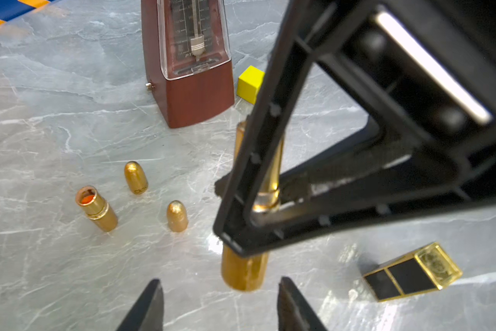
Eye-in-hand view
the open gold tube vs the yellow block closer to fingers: open gold tube
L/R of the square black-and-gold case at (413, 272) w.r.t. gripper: right
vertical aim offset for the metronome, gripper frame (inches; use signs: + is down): -2
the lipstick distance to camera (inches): 4
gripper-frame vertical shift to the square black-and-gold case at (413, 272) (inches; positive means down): 3
